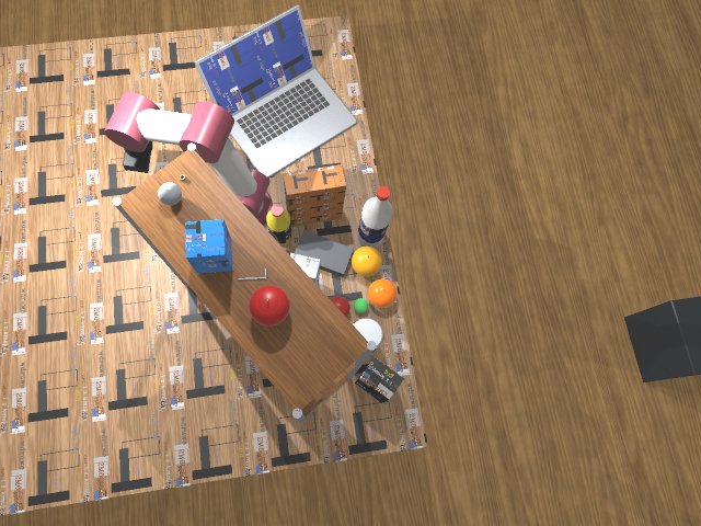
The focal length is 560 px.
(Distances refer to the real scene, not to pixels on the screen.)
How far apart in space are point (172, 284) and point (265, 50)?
0.710 m

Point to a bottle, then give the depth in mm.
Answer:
[375,218], 1392 mm

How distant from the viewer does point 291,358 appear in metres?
0.917

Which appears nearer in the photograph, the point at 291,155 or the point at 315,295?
the point at 315,295

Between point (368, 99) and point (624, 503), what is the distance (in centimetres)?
203.3

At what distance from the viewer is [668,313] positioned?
213.9 cm

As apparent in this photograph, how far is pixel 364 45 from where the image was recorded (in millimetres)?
2742

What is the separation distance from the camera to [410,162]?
101.47 inches

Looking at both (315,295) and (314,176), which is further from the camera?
(314,176)

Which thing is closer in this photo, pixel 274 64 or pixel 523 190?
pixel 274 64

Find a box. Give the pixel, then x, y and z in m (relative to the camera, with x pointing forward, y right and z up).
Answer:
(379, 380), at (1.325, 0.068, -0.279)

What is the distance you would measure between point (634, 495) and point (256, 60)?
7.005 ft

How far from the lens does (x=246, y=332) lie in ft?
3.030

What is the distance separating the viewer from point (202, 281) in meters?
0.943

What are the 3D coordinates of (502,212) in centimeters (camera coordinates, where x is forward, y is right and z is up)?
(253.8, 68.3, 23.0)

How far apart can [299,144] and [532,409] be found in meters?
1.454

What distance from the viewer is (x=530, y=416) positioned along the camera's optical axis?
2.287m

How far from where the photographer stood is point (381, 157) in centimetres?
257.5

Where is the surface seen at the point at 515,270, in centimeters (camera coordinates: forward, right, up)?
(246.3, 72.0, -3.1)
